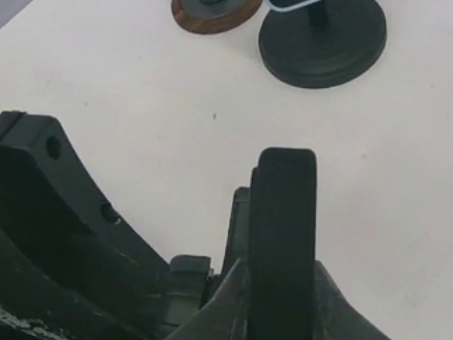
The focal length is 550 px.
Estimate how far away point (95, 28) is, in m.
0.550
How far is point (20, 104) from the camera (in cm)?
51.9
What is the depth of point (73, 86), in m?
0.517
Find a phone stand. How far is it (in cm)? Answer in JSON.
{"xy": [318, 46], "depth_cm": 45.9}
